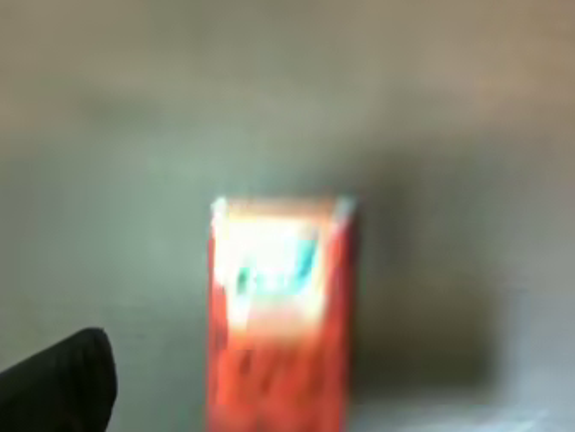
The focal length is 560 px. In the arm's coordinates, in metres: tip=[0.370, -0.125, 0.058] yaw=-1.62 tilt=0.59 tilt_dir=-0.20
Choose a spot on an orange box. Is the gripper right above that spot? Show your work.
Orange box: pixel (281, 240)
Going straight down, the gripper lands at: (347, 322)
Error right in the image ≈ -0.019 m
Error up in the image ≈ 0.021 m
Image right, in the arm's axes = (cos(yaw), sin(yaw)) = (cos(-1.62), sin(-1.62)) = (-0.049, -0.999)
Image up, in the arm's axes = (-sin(yaw), cos(yaw)) = (0.999, -0.049)
Move = error right * image right + error up * image up = -0.019 * (-0.049, -0.999) + 0.021 * (0.999, -0.049) = (0.022, 0.018) m
Goal = tip + move = (0.370, -0.125) + (0.022, 0.018) = (0.392, -0.107) m
Length of the move = sqrt(0.022^2 + 0.018^2) = 0.028 m
Lined up (within 0.02 m)? 0.028 >= 0.02, so no
